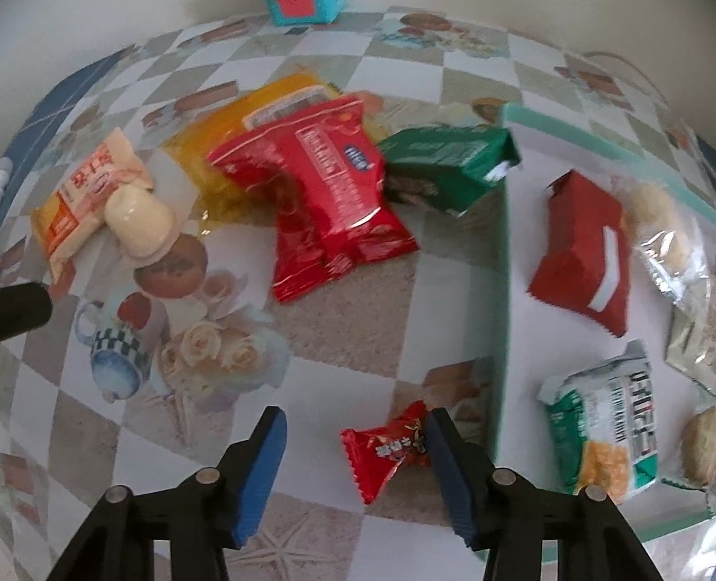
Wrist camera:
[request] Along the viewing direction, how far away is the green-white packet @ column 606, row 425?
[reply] ~0.096 meters
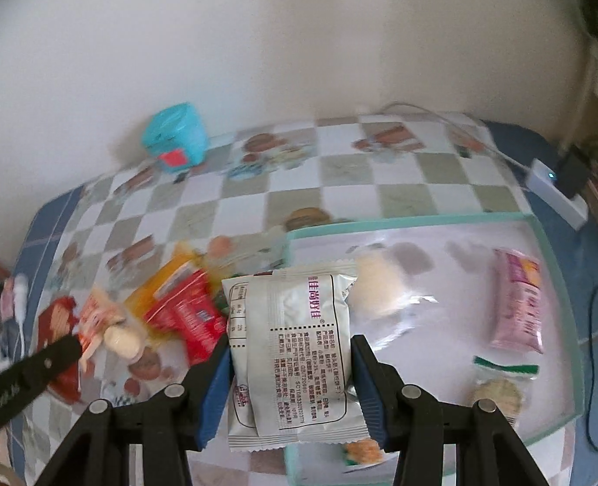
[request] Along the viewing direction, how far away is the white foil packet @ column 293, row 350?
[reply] ~0.098 meters
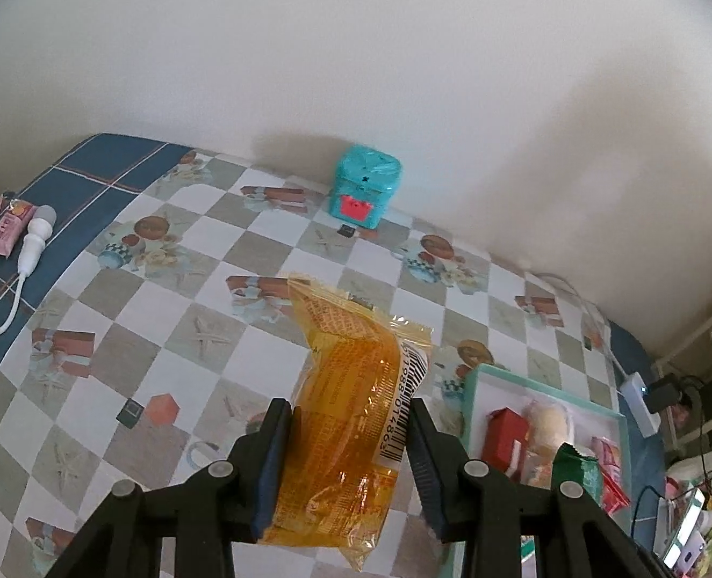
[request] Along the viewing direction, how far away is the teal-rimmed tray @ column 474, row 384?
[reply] ~0.306 meters
